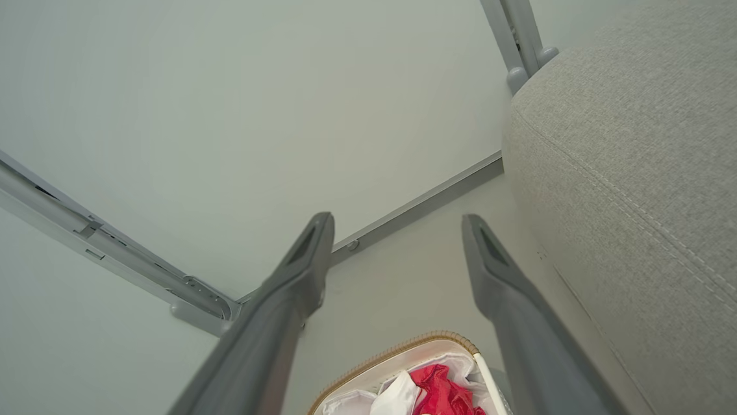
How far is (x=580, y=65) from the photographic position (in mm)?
312

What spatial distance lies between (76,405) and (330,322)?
485 millimetres

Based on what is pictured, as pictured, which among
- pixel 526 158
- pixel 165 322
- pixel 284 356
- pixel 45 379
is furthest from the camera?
pixel 165 322

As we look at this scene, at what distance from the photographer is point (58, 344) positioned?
571 mm

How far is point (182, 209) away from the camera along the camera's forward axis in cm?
77.5

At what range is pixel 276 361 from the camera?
0.069 m

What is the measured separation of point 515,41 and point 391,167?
0.358m

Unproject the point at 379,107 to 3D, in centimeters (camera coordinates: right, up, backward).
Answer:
(2.4, 20.7, -65.3)

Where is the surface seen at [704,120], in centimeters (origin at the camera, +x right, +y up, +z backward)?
(22.4, 5.8, -19.0)

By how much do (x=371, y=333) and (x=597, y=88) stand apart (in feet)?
2.003

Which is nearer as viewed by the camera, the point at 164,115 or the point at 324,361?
the point at 164,115

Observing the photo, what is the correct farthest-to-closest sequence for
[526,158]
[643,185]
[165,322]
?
[165,322] → [526,158] → [643,185]

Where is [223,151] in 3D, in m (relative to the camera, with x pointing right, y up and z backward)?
(-0.311, 0.120, -0.694)

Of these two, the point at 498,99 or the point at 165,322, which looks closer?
the point at 498,99

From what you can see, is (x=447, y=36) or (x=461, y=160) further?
(x=461, y=160)

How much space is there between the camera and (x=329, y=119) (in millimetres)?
664

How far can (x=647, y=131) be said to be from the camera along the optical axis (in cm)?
21.9

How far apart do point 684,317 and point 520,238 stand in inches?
18.32

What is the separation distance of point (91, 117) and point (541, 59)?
0.896 m

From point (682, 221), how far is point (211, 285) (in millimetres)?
1012

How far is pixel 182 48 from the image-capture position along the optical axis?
0.568 metres

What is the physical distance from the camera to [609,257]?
23.0 centimetres

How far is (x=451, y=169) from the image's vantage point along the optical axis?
747mm
